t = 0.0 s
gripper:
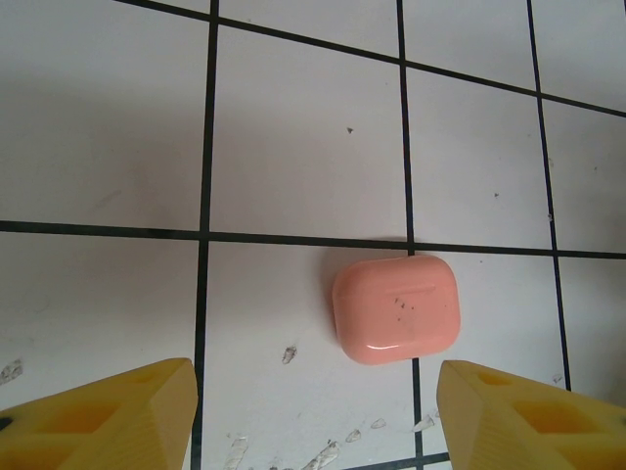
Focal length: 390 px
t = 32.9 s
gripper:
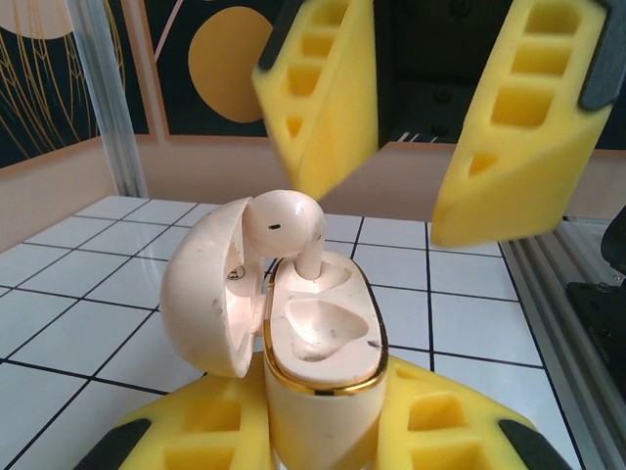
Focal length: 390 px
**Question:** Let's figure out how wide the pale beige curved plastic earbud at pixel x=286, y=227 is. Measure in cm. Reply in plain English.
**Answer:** The real-world width of the pale beige curved plastic earbud at pixel x=286, y=227 is close to 1.9 centimeters.

